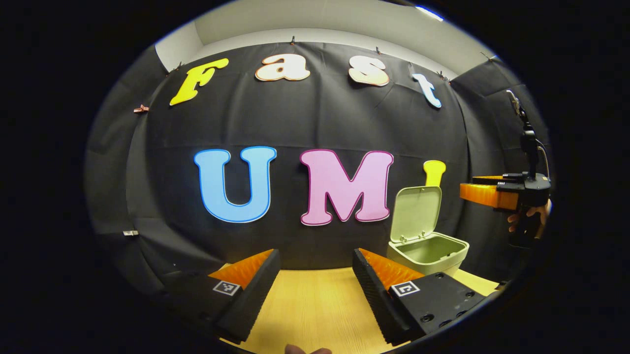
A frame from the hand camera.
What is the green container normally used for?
Holding trash or small items
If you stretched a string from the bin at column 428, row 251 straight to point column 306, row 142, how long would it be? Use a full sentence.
The estimated distance from point column 306, row 142 to the bin at column 428, row 251 is 65.0cm.
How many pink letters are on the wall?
One pink letter
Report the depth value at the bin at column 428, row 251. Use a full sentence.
The bin at column 428, row 251 is at a depth of 41.3cm.
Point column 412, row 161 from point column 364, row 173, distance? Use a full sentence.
The estimated distance from point column 364, row 173 to point column 412, row 161 is 24.6cm.
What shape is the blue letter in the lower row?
It is shaped like the letter U.
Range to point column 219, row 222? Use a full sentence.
The picture puts point column 219, row 222 at a depth of 52.8cm.
